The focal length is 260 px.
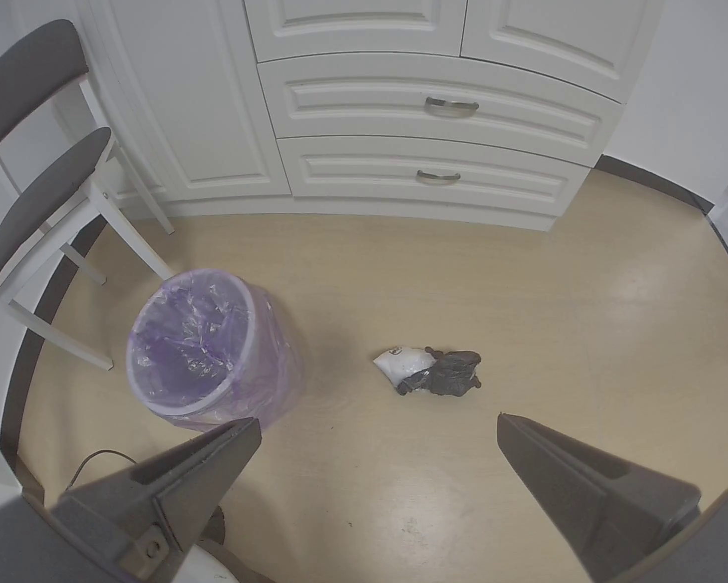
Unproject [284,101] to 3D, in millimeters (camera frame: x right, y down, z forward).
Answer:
(-176, -411, 476)

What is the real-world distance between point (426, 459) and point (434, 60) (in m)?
0.75

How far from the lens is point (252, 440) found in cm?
8.5

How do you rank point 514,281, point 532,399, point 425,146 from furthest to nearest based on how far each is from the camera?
point 514,281 → point 425,146 → point 532,399

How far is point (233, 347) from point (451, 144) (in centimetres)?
58.9

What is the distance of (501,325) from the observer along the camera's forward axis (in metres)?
0.56

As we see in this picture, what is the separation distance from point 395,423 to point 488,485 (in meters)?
0.22

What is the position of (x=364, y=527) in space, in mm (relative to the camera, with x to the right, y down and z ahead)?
(-3, 428, 368)

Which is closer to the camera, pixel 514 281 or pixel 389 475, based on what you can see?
pixel 389 475

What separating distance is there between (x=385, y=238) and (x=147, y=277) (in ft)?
2.54

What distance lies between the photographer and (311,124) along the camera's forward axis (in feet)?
1.71

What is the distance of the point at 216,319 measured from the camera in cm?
38.4

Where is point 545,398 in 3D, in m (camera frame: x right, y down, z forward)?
(0.396, 0.233, 0.465)

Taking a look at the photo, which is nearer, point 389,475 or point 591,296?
point 389,475

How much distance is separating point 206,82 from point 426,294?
72.1 centimetres

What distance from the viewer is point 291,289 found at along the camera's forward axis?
0.64m

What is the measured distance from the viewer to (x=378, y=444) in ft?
1.48

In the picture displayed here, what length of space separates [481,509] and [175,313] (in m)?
0.66

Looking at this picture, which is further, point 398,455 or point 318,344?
point 318,344

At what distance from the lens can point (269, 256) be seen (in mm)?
705

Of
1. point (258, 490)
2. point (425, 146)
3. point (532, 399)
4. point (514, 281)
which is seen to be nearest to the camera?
point (258, 490)

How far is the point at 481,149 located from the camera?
52.1cm

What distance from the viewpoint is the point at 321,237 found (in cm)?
73.2
